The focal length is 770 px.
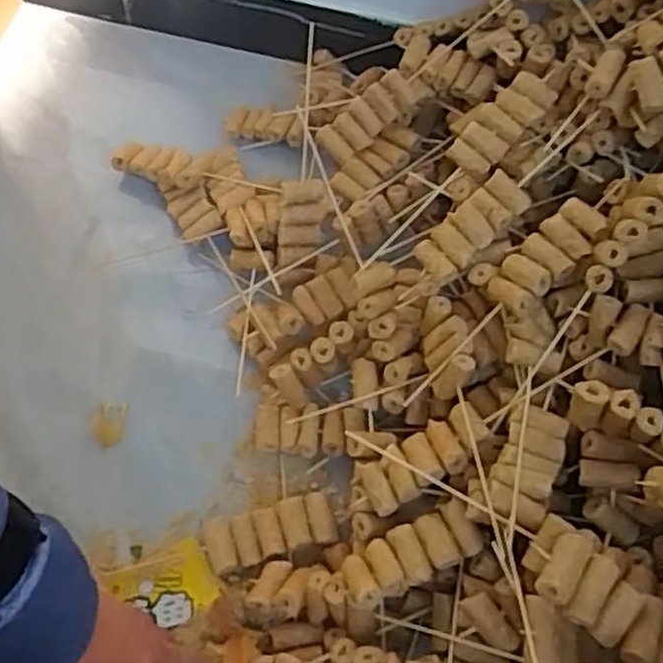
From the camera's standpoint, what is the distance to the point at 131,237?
710mm

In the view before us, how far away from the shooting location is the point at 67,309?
67.8 centimetres

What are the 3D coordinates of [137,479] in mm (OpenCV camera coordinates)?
(-155, 117, 621)

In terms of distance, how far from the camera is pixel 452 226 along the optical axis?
0.60m

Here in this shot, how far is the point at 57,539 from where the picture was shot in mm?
404

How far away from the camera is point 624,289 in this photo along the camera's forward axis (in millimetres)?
554

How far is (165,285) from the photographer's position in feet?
2.28

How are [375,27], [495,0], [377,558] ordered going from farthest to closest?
[375,27] > [495,0] > [377,558]

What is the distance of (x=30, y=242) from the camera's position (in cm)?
69.8

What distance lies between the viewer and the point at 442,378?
0.58 m

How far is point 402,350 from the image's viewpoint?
625 millimetres

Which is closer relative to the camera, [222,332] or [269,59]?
[222,332]

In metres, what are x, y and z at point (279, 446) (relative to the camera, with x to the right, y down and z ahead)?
(-0.042, 0.091, 0.626)

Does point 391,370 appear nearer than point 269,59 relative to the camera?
Yes

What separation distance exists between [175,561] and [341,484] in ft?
0.46

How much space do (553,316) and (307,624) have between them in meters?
0.29

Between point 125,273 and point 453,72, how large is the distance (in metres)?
0.35

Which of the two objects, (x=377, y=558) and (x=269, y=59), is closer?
(x=377, y=558)

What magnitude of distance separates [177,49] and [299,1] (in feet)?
0.53

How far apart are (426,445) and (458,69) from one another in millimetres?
354

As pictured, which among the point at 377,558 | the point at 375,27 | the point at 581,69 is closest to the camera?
the point at 377,558

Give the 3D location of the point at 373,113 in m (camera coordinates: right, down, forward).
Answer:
(0.038, -0.200, 0.692)

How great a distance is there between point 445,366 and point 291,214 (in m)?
0.20
